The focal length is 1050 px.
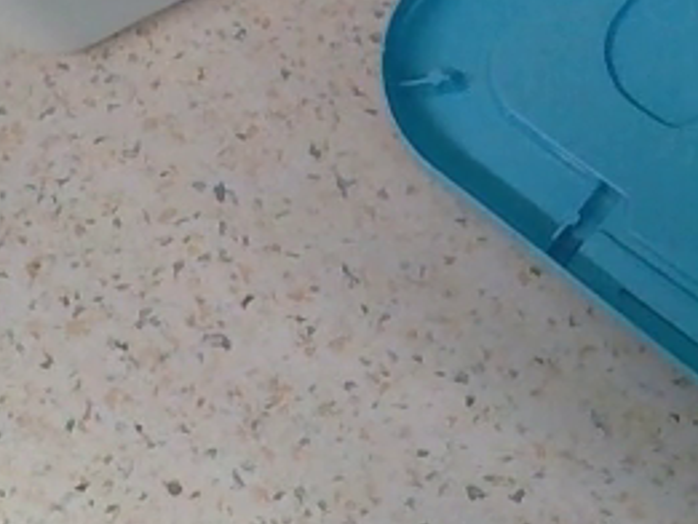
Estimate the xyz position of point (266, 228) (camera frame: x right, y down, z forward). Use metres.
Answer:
(-0.021, -0.009, 0.265)

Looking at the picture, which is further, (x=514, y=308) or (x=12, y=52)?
(x=12, y=52)

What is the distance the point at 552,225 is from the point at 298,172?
0.214 ft

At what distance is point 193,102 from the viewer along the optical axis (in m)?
0.276

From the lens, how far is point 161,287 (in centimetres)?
26.4

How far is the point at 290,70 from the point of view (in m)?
0.275

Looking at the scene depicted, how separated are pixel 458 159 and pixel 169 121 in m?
0.077

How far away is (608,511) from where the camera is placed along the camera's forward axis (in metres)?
0.239

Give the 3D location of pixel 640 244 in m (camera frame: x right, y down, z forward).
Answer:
(0.069, -0.004, 0.248)

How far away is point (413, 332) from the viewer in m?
0.254

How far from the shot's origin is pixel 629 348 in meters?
0.247

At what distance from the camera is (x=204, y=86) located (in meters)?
0.277

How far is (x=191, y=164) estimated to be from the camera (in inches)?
10.69

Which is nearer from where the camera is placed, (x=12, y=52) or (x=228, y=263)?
(x=228, y=263)

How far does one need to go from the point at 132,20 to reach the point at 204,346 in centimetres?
8.9

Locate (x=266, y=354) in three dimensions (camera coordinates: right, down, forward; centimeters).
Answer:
(-2.0, 2.2, 25.7)

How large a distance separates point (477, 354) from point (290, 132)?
75mm

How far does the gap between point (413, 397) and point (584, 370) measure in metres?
0.041

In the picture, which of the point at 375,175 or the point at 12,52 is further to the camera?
the point at 12,52

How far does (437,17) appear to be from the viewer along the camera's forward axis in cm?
26.9

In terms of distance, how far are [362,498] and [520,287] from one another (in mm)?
62
